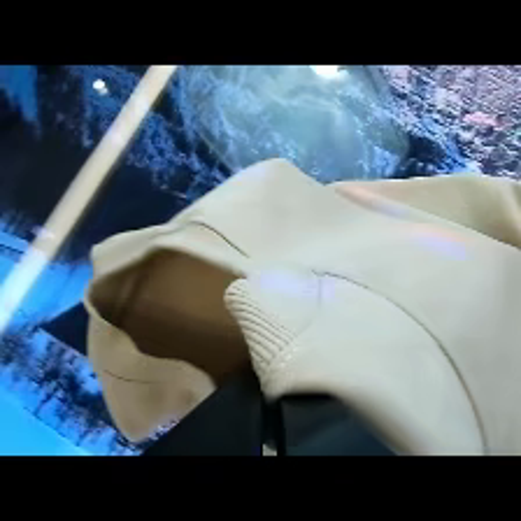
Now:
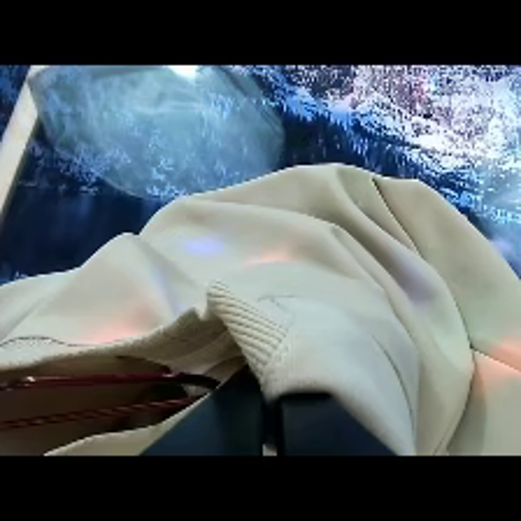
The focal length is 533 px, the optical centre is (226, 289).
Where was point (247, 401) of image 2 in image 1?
on the gripper
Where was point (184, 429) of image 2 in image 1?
on the gripper
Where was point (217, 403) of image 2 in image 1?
on the gripper
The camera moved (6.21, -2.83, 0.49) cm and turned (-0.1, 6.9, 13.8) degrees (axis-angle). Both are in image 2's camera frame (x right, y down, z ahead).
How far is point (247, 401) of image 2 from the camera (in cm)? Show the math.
In image 1: it moves with the camera, so can't triangulate
Depth: about 12.7 cm
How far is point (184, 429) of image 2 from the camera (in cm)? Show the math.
In image 1: it moves with the camera, so can't triangulate
Depth: about 11.3 cm
